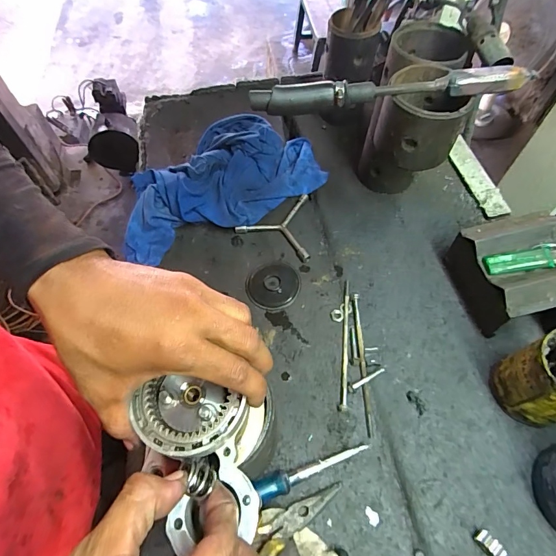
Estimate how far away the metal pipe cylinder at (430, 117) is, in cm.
42.4
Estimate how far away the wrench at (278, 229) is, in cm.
57.8
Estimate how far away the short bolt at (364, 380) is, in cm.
45.0
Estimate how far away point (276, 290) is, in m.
0.531
